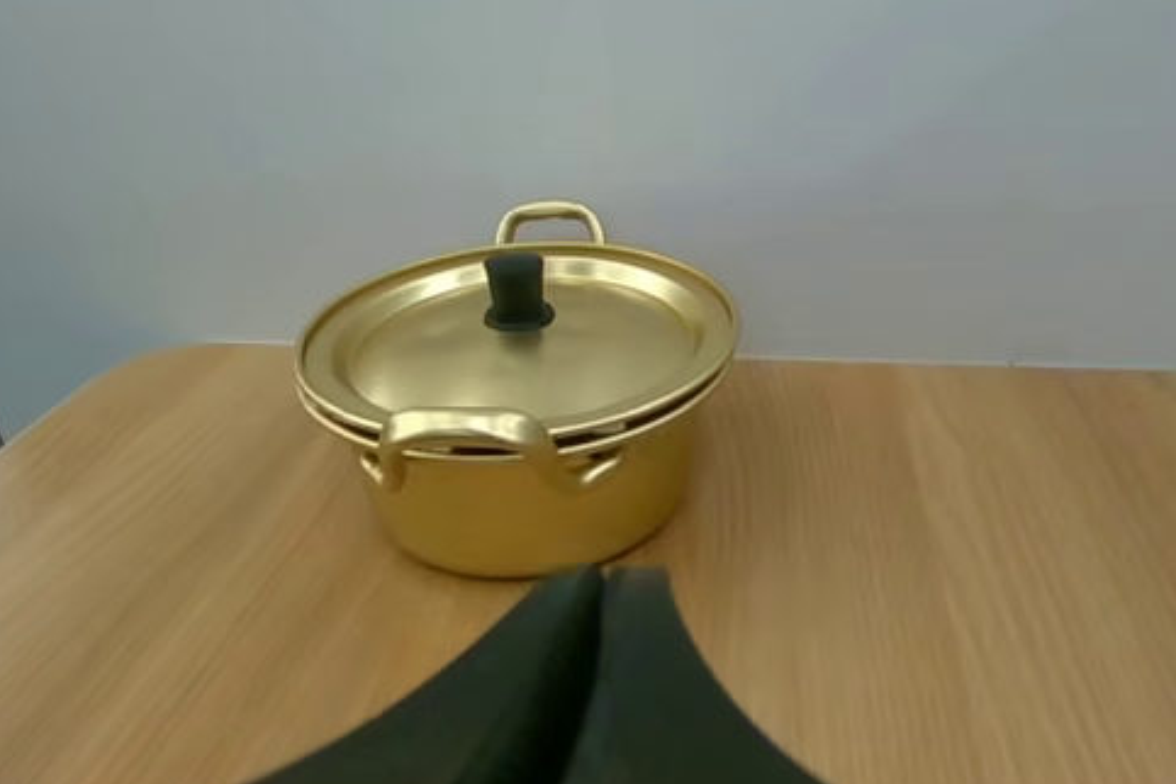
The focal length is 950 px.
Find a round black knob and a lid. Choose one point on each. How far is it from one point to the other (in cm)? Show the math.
Round black knob: pixel (517, 300), depth ≈ 36.1 cm
Lid: pixel (583, 337), depth ≈ 36.2 cm
Offset in the image plane ≈ 2.9 cm
Depth offset = 36.2 − 36.1 = 0.1 cm
Straight-line distance = √(offset in the image plane² + depth offset²) = √(2.9² + 0.1²) = 2.9 cm
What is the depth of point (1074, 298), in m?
0.483
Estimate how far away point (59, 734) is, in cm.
29.0
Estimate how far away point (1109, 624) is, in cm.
32.7
